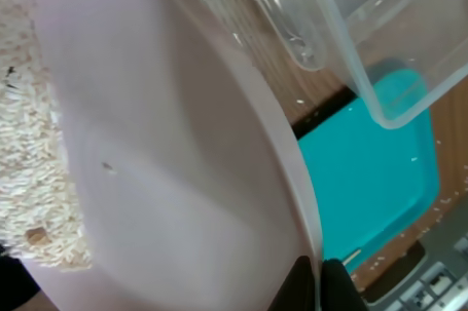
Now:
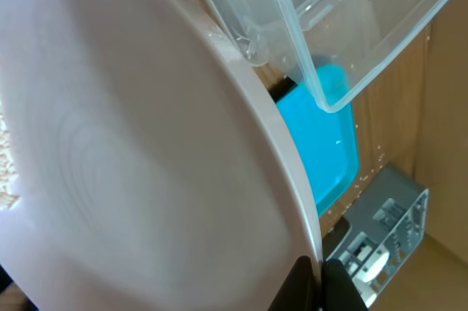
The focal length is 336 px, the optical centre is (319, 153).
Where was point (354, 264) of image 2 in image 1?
[428, 296]
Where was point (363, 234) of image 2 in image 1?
[441, 264]
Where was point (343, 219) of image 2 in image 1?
[418, 244]
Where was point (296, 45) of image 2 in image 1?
[338, 42]
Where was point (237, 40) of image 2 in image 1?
[290, 41]
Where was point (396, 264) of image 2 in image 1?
out of view
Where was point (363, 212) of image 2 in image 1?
[442, 240]
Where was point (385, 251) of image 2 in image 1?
[467, 287]
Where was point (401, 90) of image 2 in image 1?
out of view
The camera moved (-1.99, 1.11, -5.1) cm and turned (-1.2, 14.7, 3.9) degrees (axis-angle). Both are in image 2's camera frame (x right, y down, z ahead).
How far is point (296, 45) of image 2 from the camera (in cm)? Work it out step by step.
Match in image 1: (338, 42)
Lens distortion: small
Corrected for the turn = (338, 42) rotated by (1.2, -14.7, -3.9) degrees = (243, 34)
Parallax in x = 243 − 296 = -53 px
Pixels from centre = 243 − 319 = -76 px
Depth = (focal length × move right − pixels from centre × move ahead) / parallax = (336 × (-1.99) − (-76) × (-5.1)) / (-53) = (-668.64 − 387.6) / (-53) = -1056.24 / (-53) = 19.9 cm
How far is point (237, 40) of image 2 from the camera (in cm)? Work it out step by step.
Match in image 1: (290, 41)
Lens distortion: small
Corrected for the turn = (290, 41) rotated by (1.2, -14.7, -3.9) degrees = (190, 31)
Parallax in x = 190 − 237 = -47 px
Pixels from centre = 190 − 319 = -129 px
Depth = (focal length × move right − pixels from centre × move ahead) / parallax = (336 × (-1.99) − (-129) × (-5.1)) / (-47) = (-668.64 − 657.9) / (-47) = -1326.54 / (-47) = 28.2 cm
